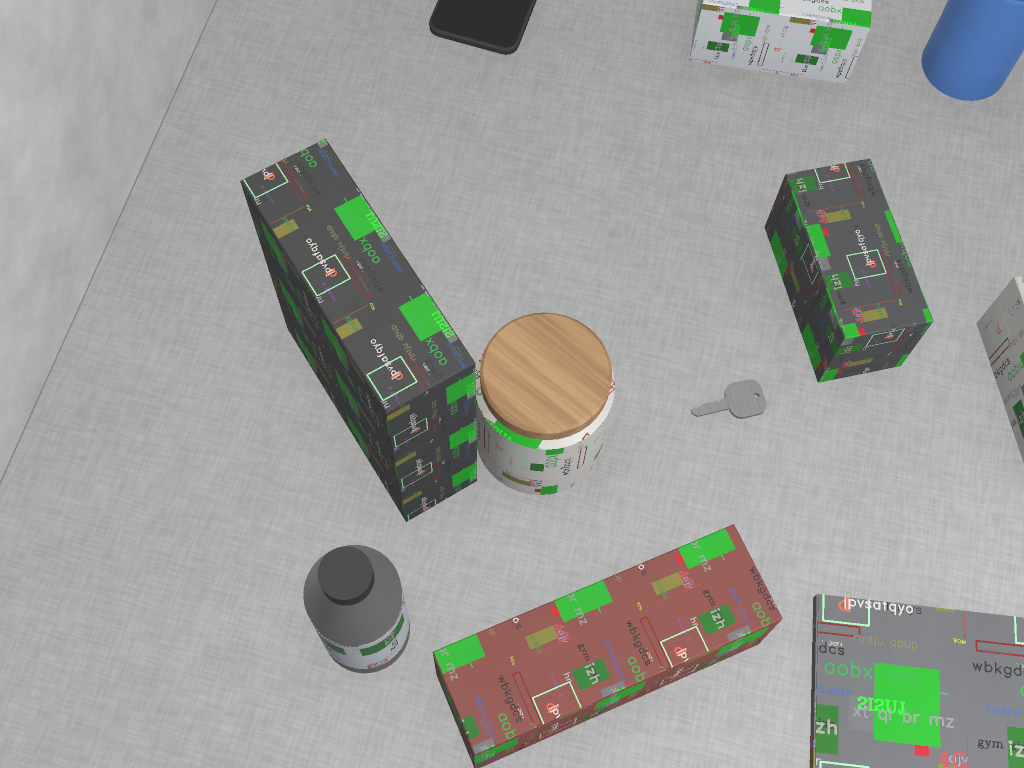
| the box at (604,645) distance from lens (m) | 0.760 |
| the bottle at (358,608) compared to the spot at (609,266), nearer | bottle at (358,608) |
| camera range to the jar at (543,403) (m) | 0.778 |
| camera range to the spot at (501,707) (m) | 0.745 |
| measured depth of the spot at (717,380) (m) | 0.911 |
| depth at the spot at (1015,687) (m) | 0.820 |
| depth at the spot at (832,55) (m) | 0.984 |
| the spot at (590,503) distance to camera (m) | 0.873 |
